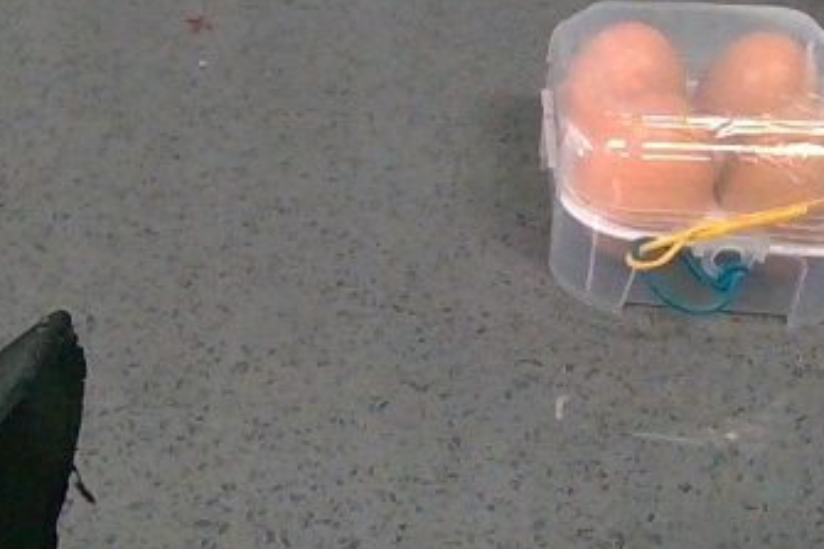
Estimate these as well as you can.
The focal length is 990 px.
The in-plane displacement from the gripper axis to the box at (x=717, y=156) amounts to 9 centimetres to the right and 8 centimetres down.
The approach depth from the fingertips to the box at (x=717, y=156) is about 17 centimetres.
